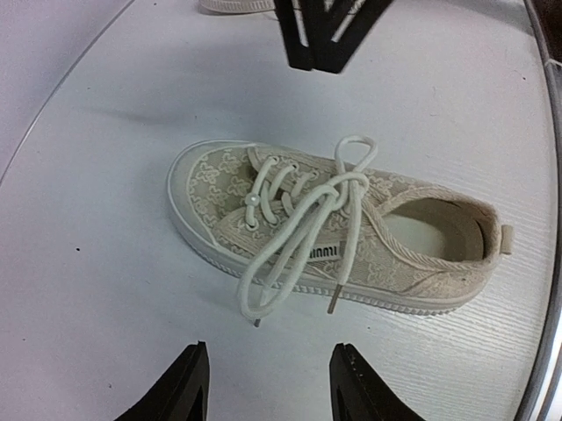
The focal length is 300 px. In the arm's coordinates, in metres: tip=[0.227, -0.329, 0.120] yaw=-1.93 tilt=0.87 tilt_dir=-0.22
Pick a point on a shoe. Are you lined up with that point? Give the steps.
Shoe: pixel (290, 219)
Where the gripper would land if it went straight down: (302, 340)
Offset right in the picture ≈ 0.000 m
Offset up in the picture ≈ 0.071 m
Picture right, in the arm's axes = (cos(yaw), sin(yaw)) = (cos(-1.93), sin(-1.93)) = (-0.352, -0.936)
Picture up, in the arm's axes = (-sin(yaw), cos(yaw)) = (0.936, -0.352)
Move = offset right * picture right + offset up * picture up = 0.000 * (-0.352, -0.936) + 0.071 * (0.936, -0.352) = (0.066, -0.025) m
Target = tip + move = (0.227, -0.329) + (0.066, -0.025) = (0.293, -0.354) m
Distance to move = sqrt(0.066^2 + (-0.025)^2) = 0.071 m
Lined up (within 0.02 m)? 0.071 >= 0.02, so no
